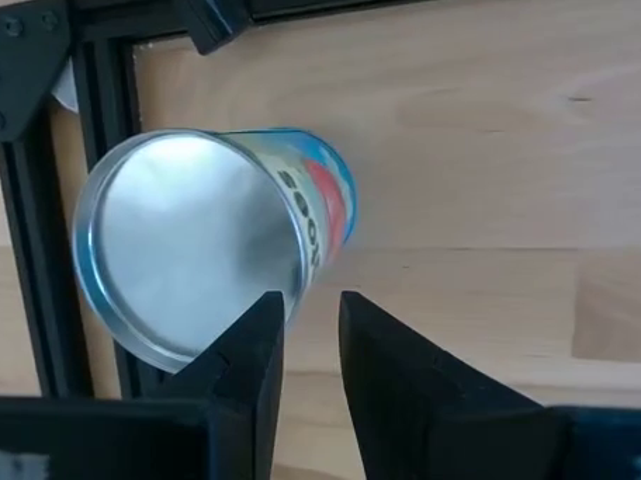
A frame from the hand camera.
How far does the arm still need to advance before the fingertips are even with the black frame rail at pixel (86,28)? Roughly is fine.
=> about 13 centimeters
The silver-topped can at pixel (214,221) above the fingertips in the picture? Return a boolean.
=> true
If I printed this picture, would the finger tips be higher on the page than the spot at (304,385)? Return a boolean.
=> true
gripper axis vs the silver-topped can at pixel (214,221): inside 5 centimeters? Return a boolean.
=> true
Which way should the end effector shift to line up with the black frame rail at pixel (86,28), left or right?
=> left
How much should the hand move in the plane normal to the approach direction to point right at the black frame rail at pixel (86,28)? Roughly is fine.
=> left 9 centimeters; up 7 centimeters
